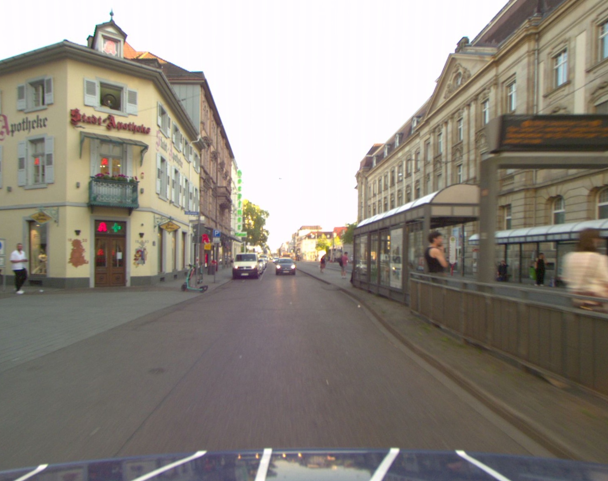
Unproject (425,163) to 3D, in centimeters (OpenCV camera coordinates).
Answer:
(1388, -876, 4598)

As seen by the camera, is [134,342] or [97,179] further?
[97,179]

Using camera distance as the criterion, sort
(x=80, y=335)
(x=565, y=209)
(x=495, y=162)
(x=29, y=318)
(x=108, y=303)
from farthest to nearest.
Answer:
(x=565, y=209), (x=108, y=303), (x=29, y=318), (x=80, y=335), (x=495, y=162)

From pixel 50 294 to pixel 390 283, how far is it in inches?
512

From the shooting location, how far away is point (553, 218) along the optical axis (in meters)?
26.7

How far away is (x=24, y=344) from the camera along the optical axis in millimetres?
6617

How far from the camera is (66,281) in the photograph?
15156 mm

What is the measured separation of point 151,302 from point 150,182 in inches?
280

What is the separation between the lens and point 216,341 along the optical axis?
23.3ft

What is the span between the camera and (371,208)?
71823mm

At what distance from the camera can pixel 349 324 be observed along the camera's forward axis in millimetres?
9266

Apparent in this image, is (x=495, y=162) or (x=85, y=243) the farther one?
(x=85, y=243)

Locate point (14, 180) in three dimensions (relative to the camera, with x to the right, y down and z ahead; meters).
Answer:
(-13.42, -2.76, 16.24)

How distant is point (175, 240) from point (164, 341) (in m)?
16.8

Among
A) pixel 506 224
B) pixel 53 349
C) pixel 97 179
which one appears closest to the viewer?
pixel 53 349

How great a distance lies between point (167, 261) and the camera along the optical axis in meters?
20.3

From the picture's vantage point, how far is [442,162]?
40.9m

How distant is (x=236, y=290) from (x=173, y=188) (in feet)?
25.2

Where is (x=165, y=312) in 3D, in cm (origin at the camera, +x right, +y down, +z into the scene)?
(-422, 217, 1081)

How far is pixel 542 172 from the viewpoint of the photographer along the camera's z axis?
17.4 feet

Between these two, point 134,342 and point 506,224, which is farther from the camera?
point 506,224

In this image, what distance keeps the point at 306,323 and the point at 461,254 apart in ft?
98.3

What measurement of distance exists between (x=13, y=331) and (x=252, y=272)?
62.7 feet
